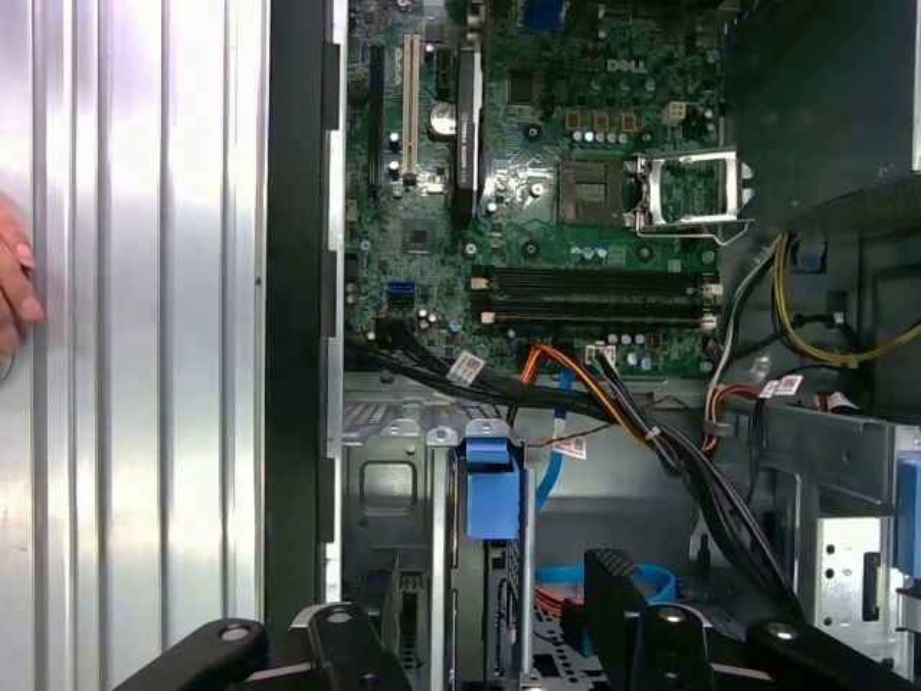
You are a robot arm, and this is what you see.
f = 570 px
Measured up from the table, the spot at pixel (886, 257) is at 2.5 cm.
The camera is 38.0 cm above the table.
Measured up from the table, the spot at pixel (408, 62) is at 2.3 cm.
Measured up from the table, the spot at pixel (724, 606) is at 2.8 cm.
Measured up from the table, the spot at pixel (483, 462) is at 15.8 cm.
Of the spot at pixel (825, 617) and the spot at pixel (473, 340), the spot at pixel (825, 617) is higher.
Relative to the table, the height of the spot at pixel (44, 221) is 0.0 cm.
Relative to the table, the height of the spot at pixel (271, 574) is 17.5 cm.
